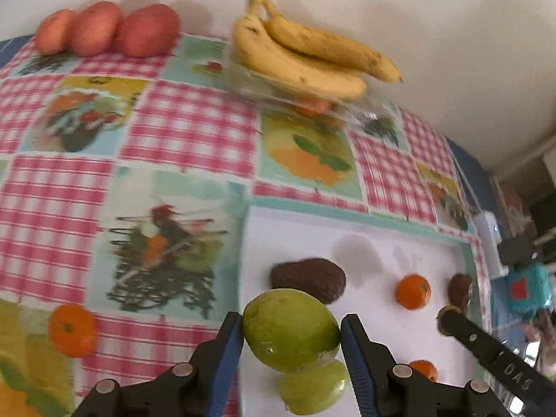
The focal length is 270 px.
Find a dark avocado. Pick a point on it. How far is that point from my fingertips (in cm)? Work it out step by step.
Where the fingertips would meet: pixel (288, 317), depth ≈ 13.1 cm
Dark avocado: pixel (309, 279), depth ≈ 19.3 cm
Forward = object depth - fingertip depth = 19.3 - 13.1 = 6.2 cm
Right of the fingertips ≈ 1.5 cm
Down from the fingertips ≈ -1.2 cm
Straight-line distance = sqrt(forward^2 + right^2 + down^2) = sqrt(6.2^2 + 1.5^2 + (-1.2)^2) = 6.5 cm
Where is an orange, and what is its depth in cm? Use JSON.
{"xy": [414, 291], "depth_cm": 23.4}
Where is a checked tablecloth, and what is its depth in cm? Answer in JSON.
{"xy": [180, 133], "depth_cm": 21.9}
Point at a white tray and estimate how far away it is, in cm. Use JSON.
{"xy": [372, 255], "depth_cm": 25.9}
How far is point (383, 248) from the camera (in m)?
0.269
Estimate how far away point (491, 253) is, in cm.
36.5
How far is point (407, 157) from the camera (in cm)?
36.6
